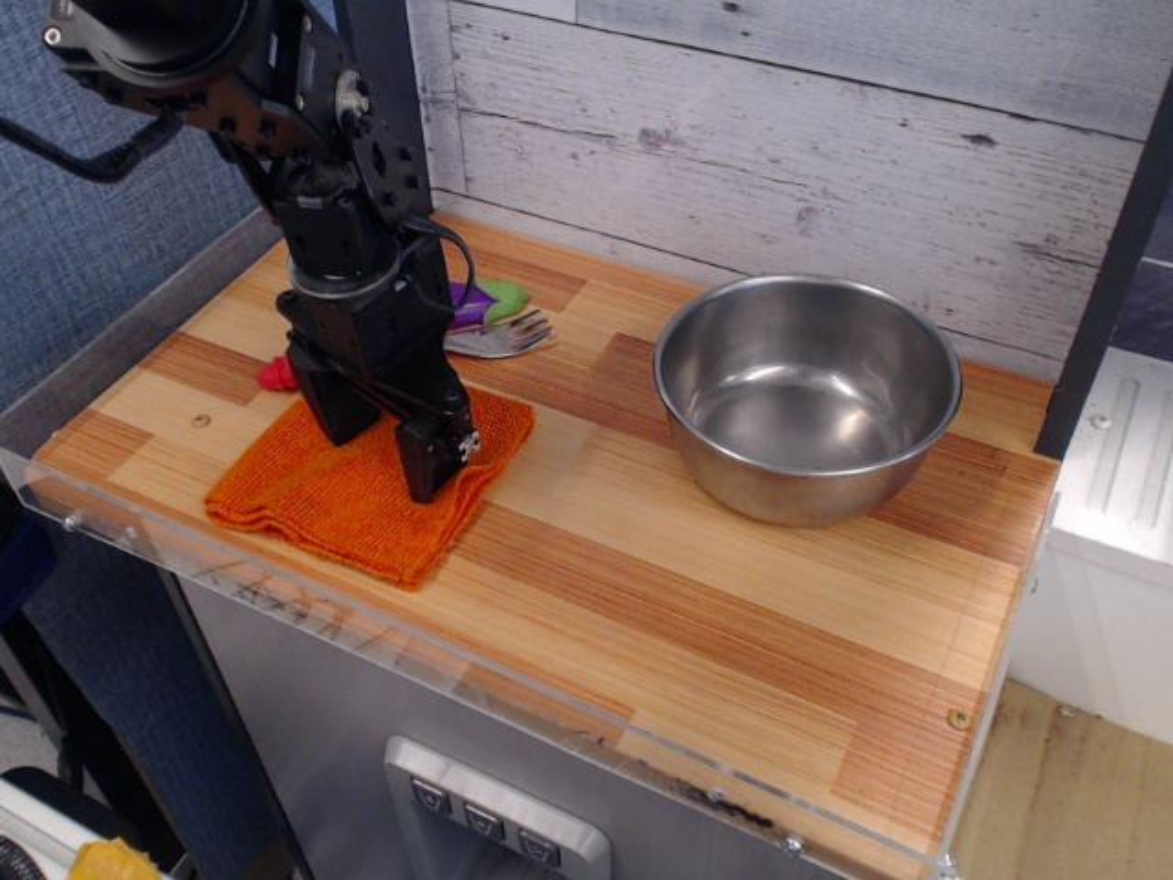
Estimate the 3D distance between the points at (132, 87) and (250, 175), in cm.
6.5
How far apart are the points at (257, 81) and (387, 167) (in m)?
0.076
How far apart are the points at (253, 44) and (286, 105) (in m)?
0.018
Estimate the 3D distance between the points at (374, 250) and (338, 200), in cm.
3.0
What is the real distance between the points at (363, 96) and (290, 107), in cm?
4.2
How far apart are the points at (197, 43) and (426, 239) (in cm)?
14.7
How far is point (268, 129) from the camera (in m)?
0.327
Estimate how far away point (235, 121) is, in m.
0.323
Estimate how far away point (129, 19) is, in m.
0.263
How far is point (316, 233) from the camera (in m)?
0.376
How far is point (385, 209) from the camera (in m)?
0.375
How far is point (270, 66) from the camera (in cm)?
30.9
